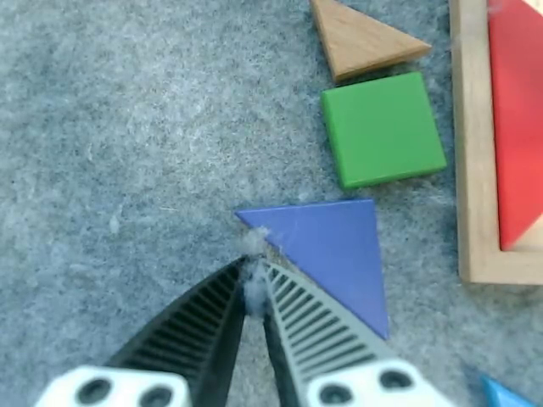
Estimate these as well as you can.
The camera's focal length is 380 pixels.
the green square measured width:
3.5 cm
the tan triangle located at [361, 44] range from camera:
13.4 cm
